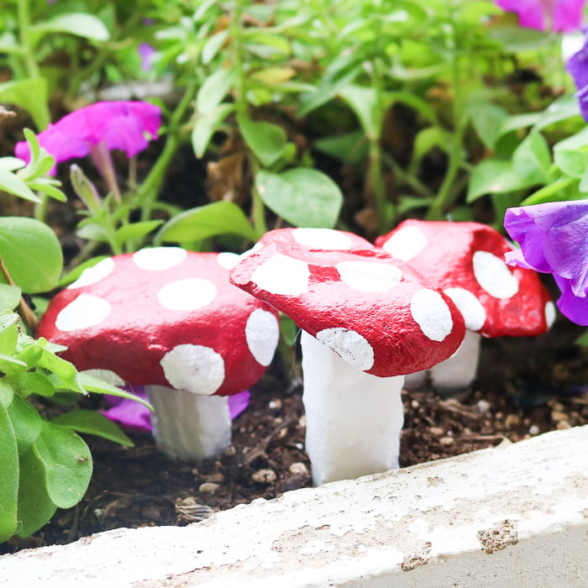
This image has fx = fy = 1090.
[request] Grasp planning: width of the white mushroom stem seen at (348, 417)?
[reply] About 3.9 cm across.
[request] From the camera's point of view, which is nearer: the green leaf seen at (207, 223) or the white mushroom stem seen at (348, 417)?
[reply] The white mushroom stem is nearer.
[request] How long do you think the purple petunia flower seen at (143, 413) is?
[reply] Best guess, 6.7 cm.
